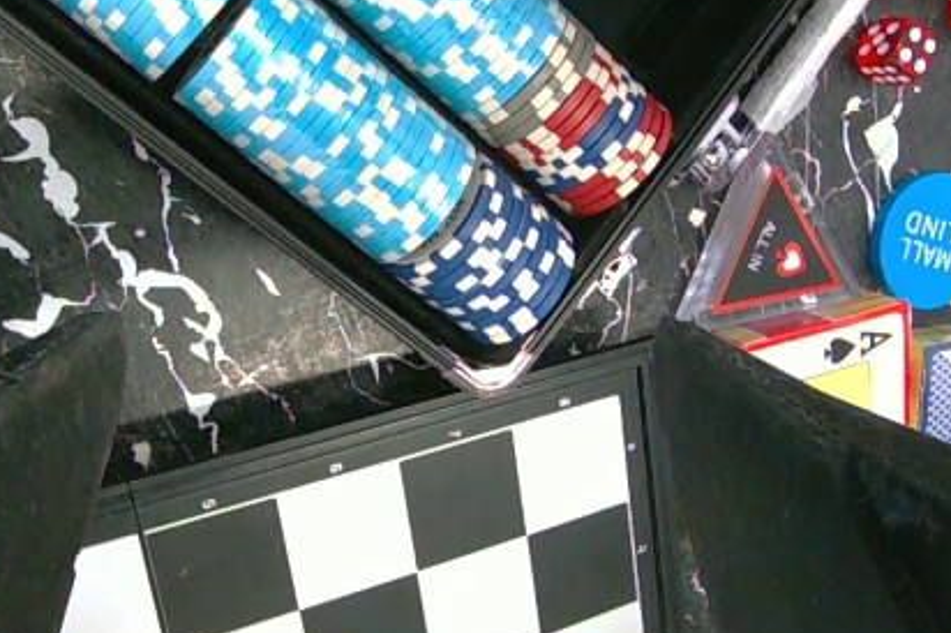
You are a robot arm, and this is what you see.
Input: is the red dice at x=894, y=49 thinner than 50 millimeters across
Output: yes
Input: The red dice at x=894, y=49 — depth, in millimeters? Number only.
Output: 293
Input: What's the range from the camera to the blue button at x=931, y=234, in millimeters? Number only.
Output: 323
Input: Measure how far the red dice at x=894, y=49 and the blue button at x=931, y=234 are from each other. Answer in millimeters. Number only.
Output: 74
